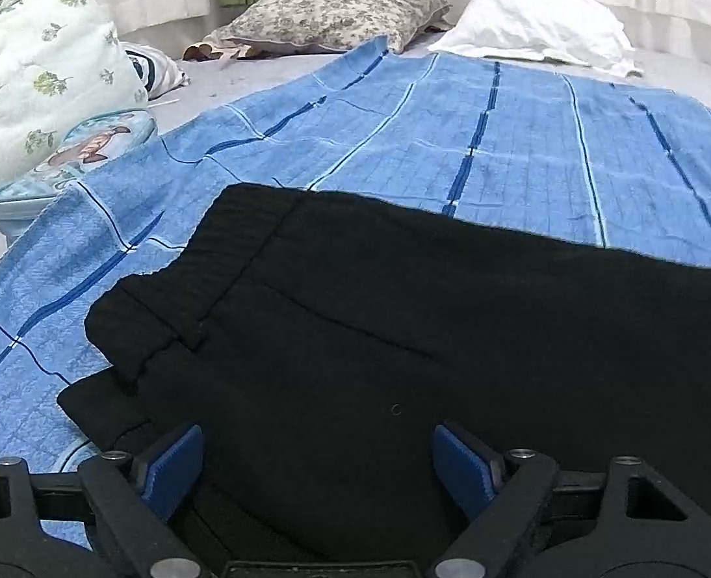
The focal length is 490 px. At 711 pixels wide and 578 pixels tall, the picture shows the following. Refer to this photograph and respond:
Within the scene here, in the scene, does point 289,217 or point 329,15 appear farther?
point 329,15

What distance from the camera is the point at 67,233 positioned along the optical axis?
11.07 inches

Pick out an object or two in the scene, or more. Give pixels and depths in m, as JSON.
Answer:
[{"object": "pants", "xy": [452, 346], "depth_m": 0.192}, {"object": "small pouch", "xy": [75, 170], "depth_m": 0.319}, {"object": "waistband", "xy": [166, 307], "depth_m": 0.200}]

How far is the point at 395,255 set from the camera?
0.756 ft

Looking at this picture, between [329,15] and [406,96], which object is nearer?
[406,96]

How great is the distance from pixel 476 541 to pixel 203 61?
1.374 m

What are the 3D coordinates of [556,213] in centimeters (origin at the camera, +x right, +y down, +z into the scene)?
(13.7, -5.2, 30.7)

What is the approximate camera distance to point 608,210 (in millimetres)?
310

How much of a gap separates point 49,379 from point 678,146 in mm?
579

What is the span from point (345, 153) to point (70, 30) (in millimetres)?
437

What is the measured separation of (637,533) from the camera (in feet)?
0.200

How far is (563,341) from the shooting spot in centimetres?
18.9

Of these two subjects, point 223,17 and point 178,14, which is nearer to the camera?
point 178,14

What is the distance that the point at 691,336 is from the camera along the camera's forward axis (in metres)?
0.183

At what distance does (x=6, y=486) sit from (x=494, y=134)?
0.456 m

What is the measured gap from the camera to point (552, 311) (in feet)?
0.655

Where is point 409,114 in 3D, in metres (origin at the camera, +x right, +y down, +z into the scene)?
(0.060, -0.188, 0.496)

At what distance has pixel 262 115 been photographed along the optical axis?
0.488 meters
